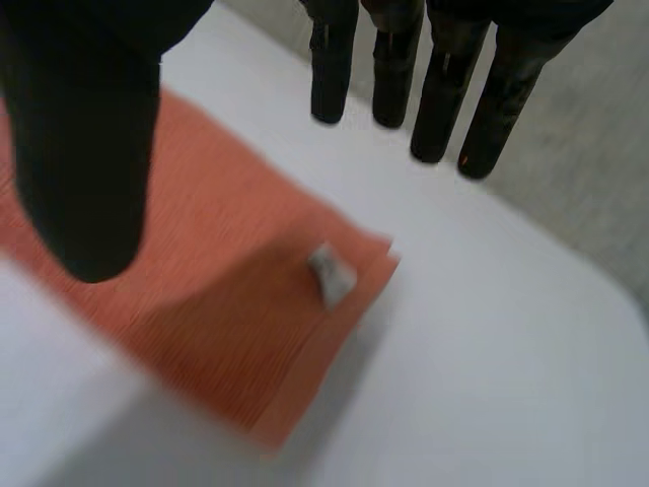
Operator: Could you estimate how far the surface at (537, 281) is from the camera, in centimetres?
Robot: about 48.1 centimetres
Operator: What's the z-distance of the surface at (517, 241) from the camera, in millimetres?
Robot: about 542 millimetres
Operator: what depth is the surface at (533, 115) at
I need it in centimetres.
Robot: about 55.4 centimetres
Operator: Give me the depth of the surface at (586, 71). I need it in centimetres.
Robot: about 51.0 centimetres
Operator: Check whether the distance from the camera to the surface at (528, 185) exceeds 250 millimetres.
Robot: yes
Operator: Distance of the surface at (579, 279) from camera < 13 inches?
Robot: no
